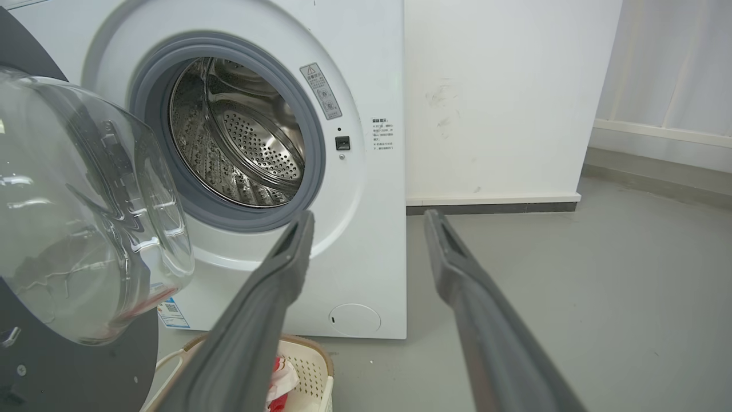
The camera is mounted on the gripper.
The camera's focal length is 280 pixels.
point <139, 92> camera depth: 45.0 cm
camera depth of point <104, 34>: 40.9 cm
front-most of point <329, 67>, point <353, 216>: Point <329, 67>
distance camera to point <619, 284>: 75.0 cm
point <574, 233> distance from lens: 96.3 cm
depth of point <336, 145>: 45.3 cm
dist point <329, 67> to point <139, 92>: 31.6 cm
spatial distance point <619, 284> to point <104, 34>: 122.6 cm
